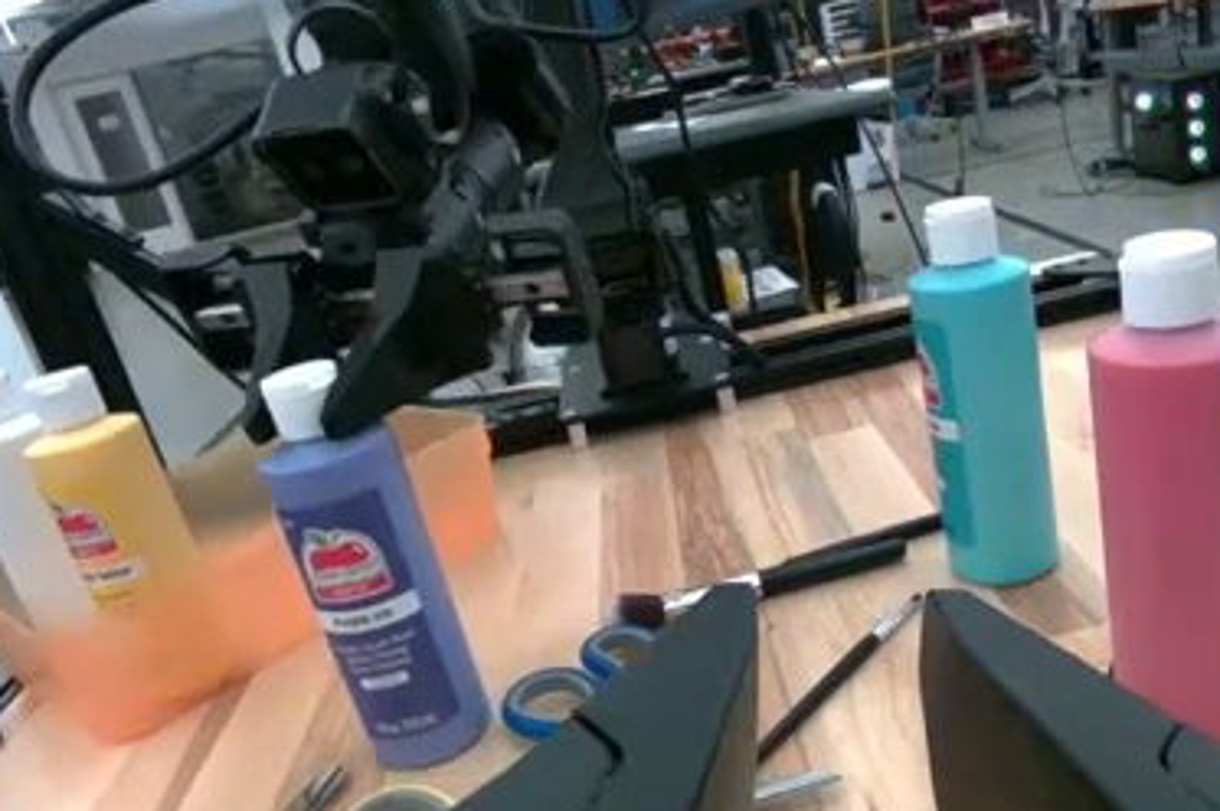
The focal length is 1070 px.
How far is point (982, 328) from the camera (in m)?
0.413
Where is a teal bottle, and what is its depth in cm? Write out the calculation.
Position in the image: (989, 397)
Edge pixels: (958, 197), (1009, 582)
Span in the image = sqrt((1009 - 958)**2 + (582 - 197)**2) = 388 px
Physical span ~ 16.3 cm
Depth = focal length * physical span / span in the image = 1070 * 16.3 / 388 = 45.0 cm
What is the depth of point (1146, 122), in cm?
472.6
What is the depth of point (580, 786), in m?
0.065
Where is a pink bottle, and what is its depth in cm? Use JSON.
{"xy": [1175, 488], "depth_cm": 30.9}
